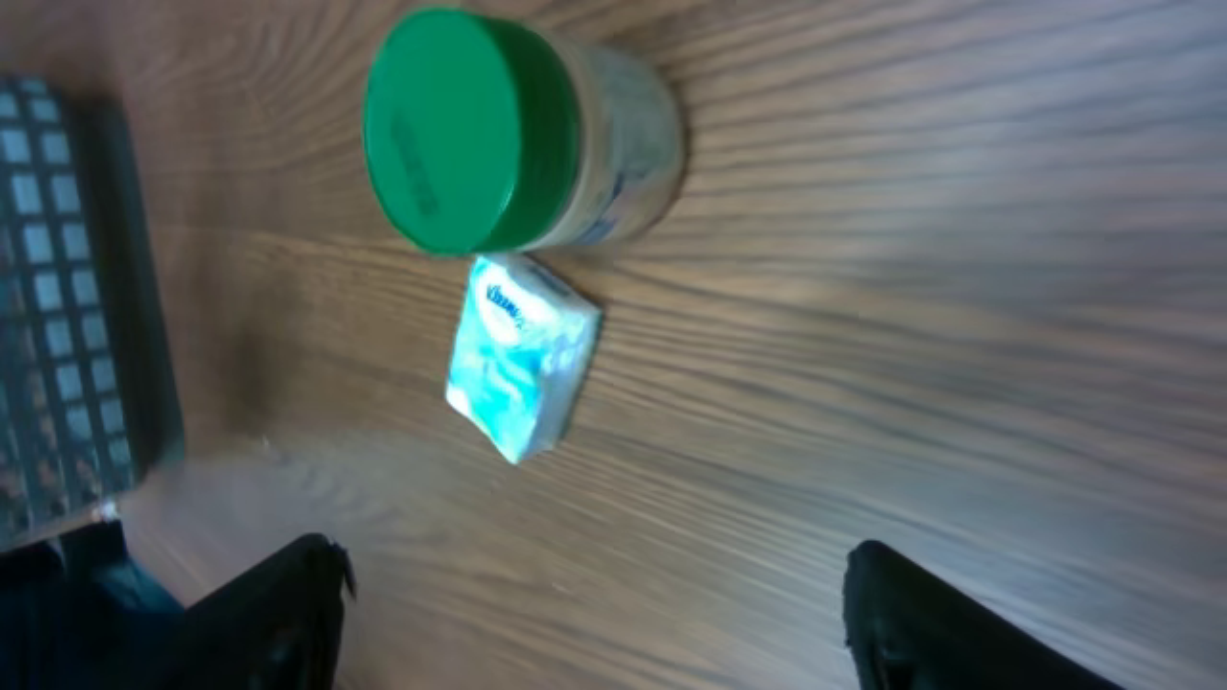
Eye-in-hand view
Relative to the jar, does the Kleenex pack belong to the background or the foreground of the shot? the background
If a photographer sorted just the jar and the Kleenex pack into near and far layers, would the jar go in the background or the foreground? the foreground
